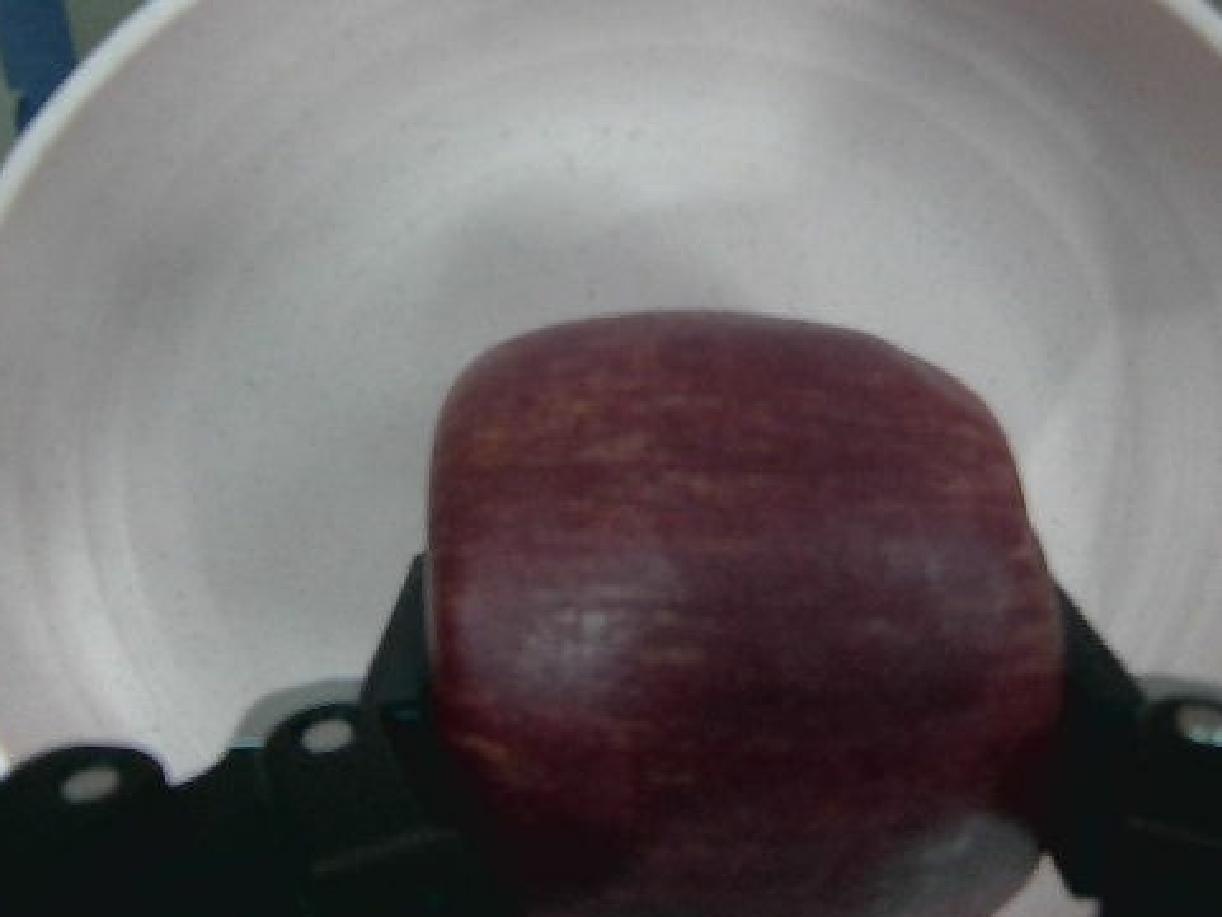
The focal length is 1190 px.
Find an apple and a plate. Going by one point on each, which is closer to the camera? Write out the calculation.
Apple: pixel (748, 615), depth ≈ 11.3 cm
Plate: pixel (555, 72), depth ≈ 15.1 cm
Comparison: 11.3 < 15.1
Answer: apple
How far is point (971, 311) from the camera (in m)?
0.170
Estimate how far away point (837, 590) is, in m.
0.114
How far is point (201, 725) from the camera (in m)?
0.188
